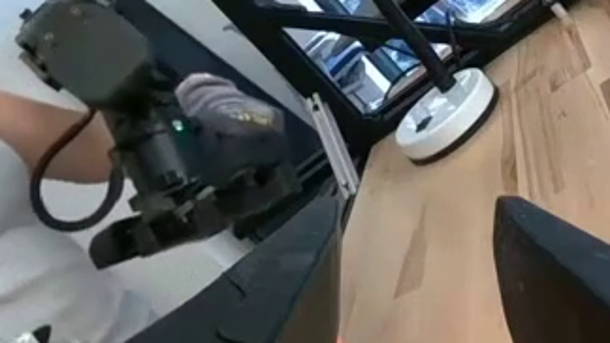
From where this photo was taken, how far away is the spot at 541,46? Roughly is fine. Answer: roughly 26in
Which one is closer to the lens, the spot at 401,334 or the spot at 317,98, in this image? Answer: the spot at 401,334
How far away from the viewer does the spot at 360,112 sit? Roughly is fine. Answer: roughly 33in
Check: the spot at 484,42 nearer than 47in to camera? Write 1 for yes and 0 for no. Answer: 1
